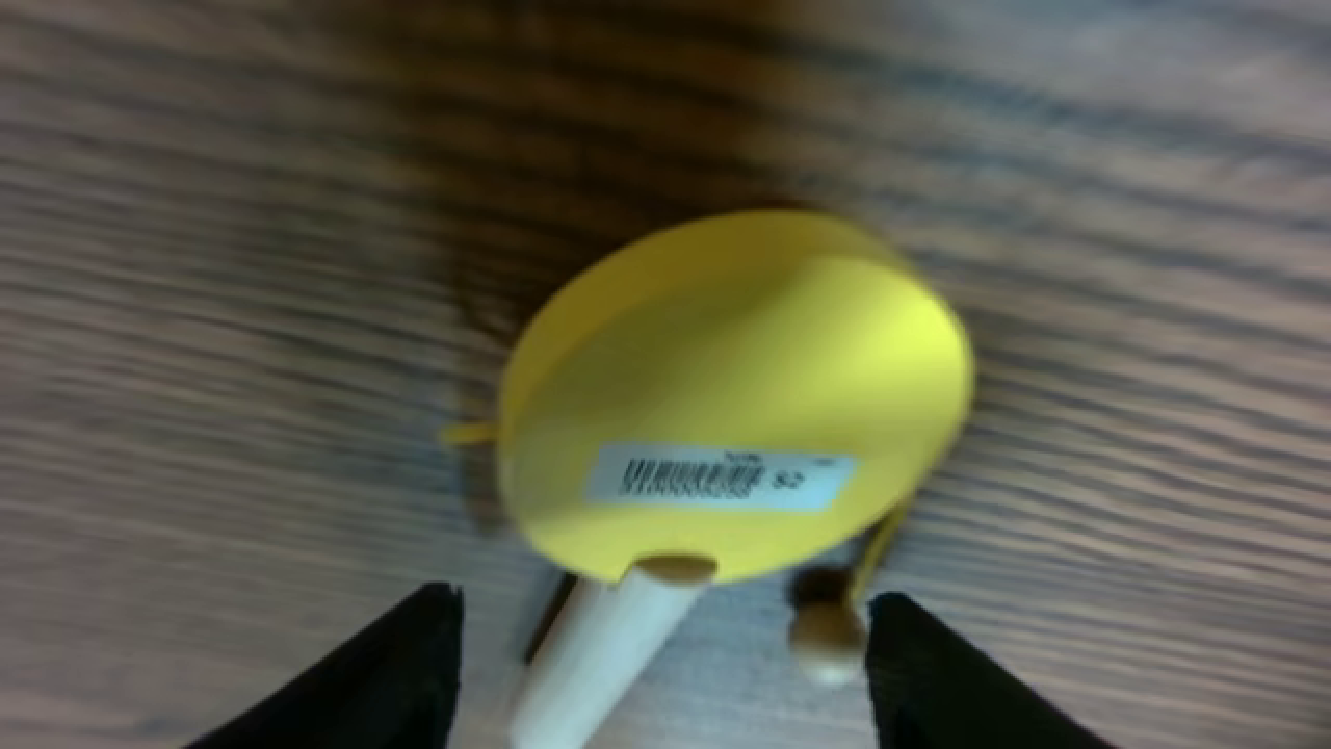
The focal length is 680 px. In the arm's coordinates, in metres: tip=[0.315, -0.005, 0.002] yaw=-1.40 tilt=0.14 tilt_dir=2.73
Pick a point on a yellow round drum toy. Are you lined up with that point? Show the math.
Yellow round drum toy: pixel (739, 417)
Going straight down, the gripper lands at: (661, 615)
Gap right in the image: about 0.008 m
Gap up in the image: about 0.041 m
Image right, in the arm's axes = (cos(yaw), sin(yaw)) = (cos(-1.40), sin(-1.40)) = (0.170, -0.985)
Image up, in the arm's axes = (-sin(yaw), cos(yaw)) = (0.985, 0.170)
Move = gap right * image right + gap up * image up = 0.008 * (0.170, -0.985) + 0.041 * (0.985, 0.170) = (0.042, -0.001) m
Target = tip + move = (0.315, -0.005) + (0.042, -0.001) = (0.357, -0.006) m
Distance to move = sqrt(0.042^2 + (-0.001)^2) = 0.042 m
Lined up (within 0.02 m)? 0.042 >= 0.02, so no
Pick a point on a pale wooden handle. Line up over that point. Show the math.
Pale wooden handle: pixel (604, 656)
Going straight down, the gripper lands at: (661, 615)
Gap right in the image: about -0.008 m
Gap up in the image: about -0.003 m
Image right, in the arm's axes = (cos(yaw), sin(yaw)) = (cos(-1.40), sin(-1.40)) = (0.170, -0.985)
Image up, in the arm's axes = (-sin(yaw), cos(yaw)) = (0.985, 0.170)
Move = gap right * image right + gap up * image up = -0.008 * (0.170, -0.985) + (-0.003) * (0.985, 0.170) = (-0.004, 0.007) m
Target = tip + move = (0.315, -0.005) + (-0.004, 0.007) = (0.311, 0.002) m
Distance to move = sqrt((-0.004)^2 + 0.007^2) = 0.008 m
Lined up to begin with (within 0.02 m)? 0.008 < 0.02, so yes
